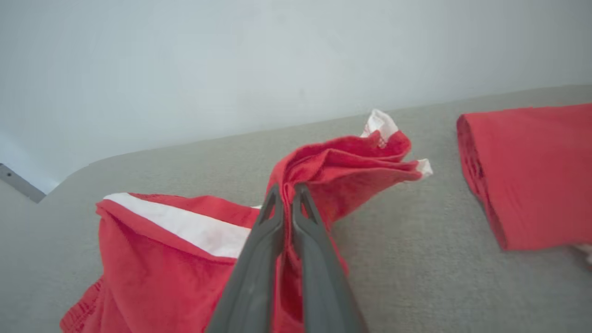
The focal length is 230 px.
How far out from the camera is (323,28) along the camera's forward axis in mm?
389

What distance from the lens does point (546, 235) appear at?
0.13 meters

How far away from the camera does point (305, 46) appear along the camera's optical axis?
1.353 ft

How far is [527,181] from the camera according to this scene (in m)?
0.15

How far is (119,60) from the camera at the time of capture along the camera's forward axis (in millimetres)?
488

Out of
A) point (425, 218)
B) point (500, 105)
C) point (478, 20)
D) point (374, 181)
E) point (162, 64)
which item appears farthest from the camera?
point (162, 64)

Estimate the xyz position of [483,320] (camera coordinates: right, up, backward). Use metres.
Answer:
(0.113, -0.082, -0.130)

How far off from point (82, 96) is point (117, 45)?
213 millimetres

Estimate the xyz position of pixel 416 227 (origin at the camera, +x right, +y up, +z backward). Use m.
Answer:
(0.098, -0.035, -0.182)

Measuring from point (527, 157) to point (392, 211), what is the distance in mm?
107

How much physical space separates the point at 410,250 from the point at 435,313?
0.04m

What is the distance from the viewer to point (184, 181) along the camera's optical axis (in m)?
0.36

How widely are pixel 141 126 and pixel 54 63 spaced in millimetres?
236

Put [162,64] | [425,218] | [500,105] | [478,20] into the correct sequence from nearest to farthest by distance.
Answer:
[425,218] → [500,105] → [478,20] → [162,64]

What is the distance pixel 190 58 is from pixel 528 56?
2.033 ft

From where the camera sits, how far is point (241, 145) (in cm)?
40.0

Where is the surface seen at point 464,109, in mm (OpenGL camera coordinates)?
(212, 93, -279)

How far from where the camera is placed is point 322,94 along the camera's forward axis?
0.47 meters

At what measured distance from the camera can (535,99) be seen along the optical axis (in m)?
0.26

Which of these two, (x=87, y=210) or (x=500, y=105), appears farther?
(x=87, y=210)

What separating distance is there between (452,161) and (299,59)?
0.33 m

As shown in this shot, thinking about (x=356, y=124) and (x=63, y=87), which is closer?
(x=356, y=124)

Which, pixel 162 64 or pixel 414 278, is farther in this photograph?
pixel 162 64
